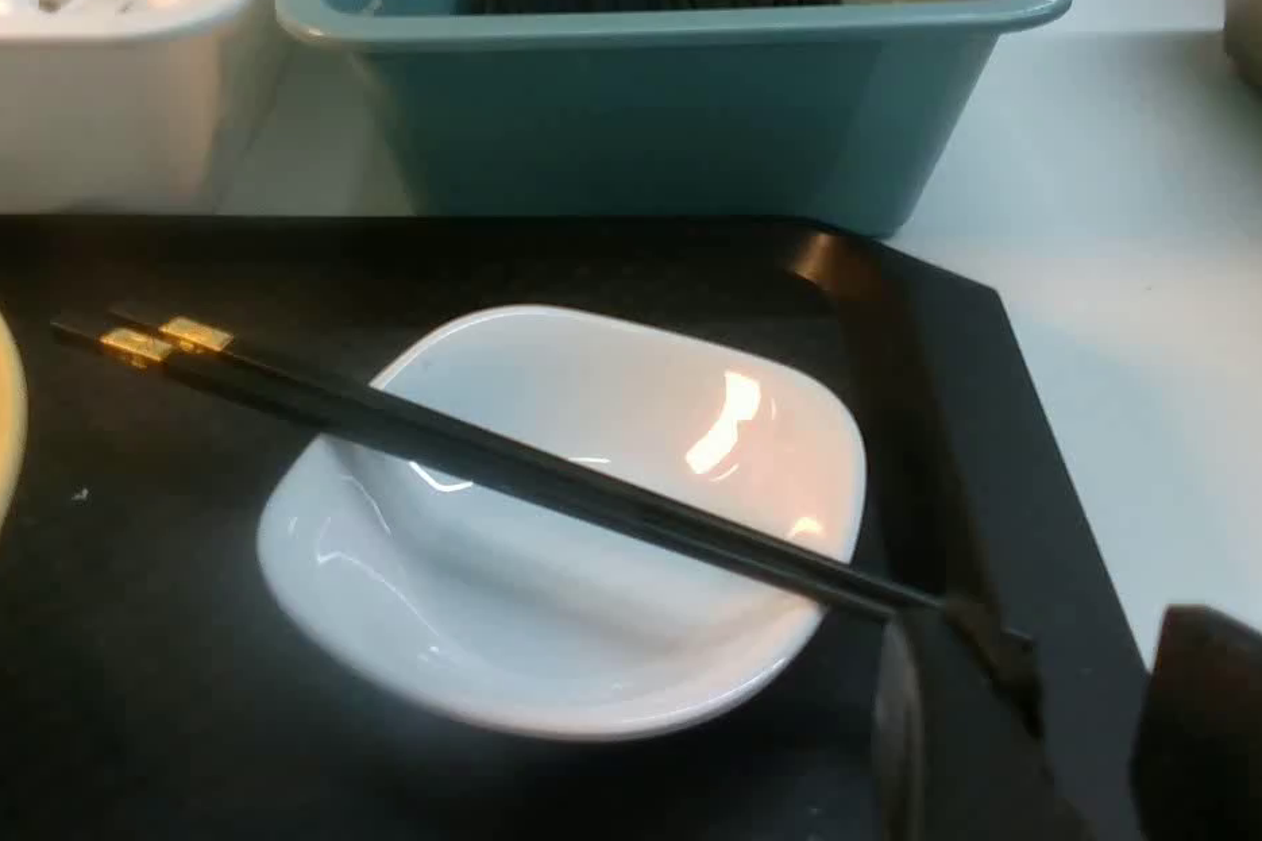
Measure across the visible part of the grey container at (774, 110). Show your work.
Physical span: about 18.8 cm
Edges: (346, 51), (991, 51)
Apparent span = 991 - 346 = 645 px
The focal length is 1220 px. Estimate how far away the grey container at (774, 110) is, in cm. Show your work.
Depth = focal length * physical span / apparent span = 1220 * 18.8 / 645 = 35.6 cm
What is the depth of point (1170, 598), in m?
0.303
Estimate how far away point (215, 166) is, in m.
0.412
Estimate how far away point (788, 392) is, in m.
0.301
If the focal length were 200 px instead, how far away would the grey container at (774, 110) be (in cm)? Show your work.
Depth = focal length * physical span / apparent span = 200 * 18.8 / 645 = 5.8 cm
